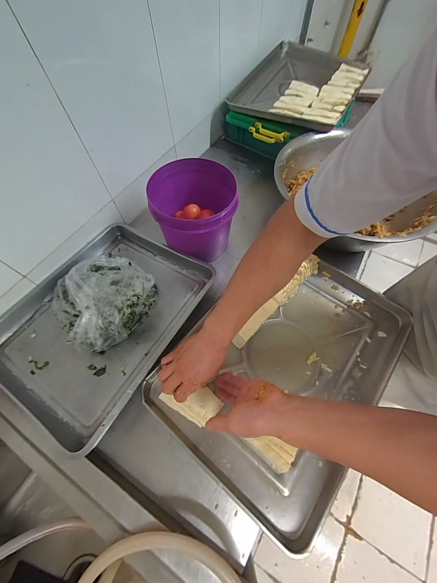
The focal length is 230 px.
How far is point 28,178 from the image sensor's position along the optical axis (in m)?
0.501

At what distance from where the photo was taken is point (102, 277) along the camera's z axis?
0.516 m

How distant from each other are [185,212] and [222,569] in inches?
29.46

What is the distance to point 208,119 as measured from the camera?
2.842 ft

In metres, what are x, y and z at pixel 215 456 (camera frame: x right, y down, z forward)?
(-0.007, 0.334, 0.463)

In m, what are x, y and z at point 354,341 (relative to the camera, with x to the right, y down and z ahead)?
(0.343, 0.125, 0.576)

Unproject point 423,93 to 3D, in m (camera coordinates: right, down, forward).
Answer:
(0.180, -0.173, 0.200)

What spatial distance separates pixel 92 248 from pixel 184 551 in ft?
2.290

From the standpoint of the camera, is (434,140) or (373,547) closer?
(434,140)

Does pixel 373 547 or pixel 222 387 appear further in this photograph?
pixel 373 547

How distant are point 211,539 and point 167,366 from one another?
32.4 cm

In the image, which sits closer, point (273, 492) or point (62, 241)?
point (273, 492)

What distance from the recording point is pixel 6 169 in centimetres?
46.8

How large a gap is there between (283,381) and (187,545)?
33.2 cm

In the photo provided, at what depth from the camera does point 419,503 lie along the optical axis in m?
0.254

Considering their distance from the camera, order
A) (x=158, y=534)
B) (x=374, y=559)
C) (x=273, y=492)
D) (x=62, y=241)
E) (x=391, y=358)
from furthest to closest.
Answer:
(x=374, y=559), (x=62, y=241), (x=391, y=358), (x=273, y=492), (x=158, y=534)

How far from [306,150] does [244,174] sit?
0.789ft

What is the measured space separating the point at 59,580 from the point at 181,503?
0.446 metres

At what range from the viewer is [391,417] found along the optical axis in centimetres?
29.5

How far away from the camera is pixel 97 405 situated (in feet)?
1.558

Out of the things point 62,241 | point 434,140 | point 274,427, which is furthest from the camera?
point 62,241

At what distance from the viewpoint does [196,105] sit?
127.7 cm

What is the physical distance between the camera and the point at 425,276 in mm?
519
